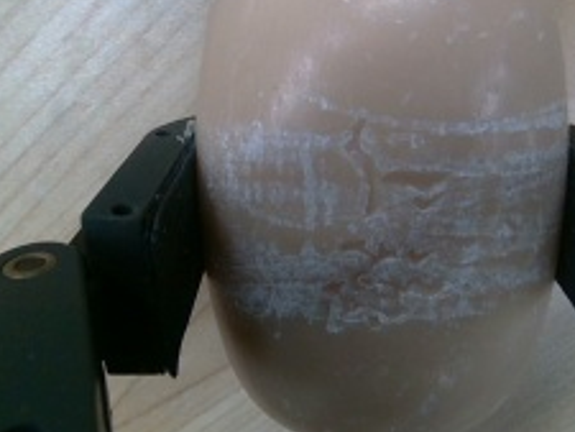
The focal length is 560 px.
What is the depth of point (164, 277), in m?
0.068
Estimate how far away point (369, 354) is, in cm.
7.4
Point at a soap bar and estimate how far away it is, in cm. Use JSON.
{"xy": [382, 129], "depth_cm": 6.5}
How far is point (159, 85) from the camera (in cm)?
11.3
